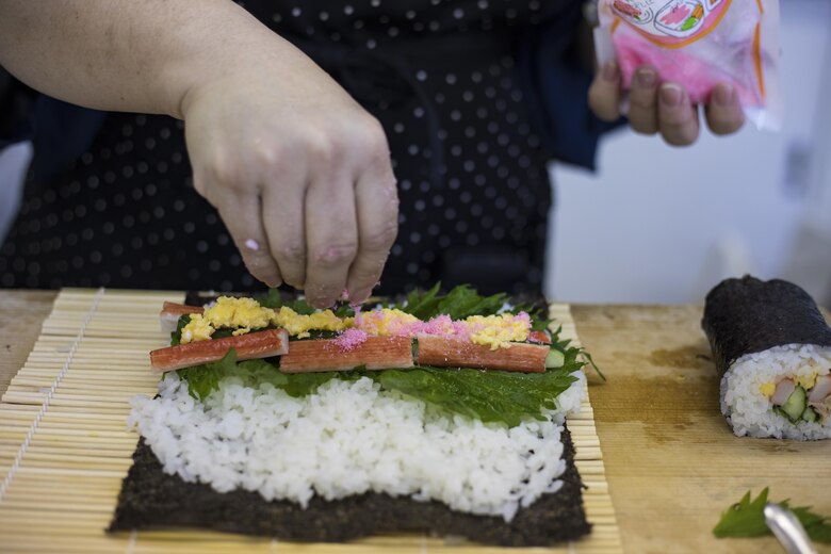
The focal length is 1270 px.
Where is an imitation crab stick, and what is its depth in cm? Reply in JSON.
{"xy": [221, 349], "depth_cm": 60.0}
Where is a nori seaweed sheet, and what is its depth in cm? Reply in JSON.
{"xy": [342, 515], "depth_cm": 53.2}
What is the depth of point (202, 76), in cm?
53.4
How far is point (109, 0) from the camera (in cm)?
56.2
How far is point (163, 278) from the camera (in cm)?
74.6
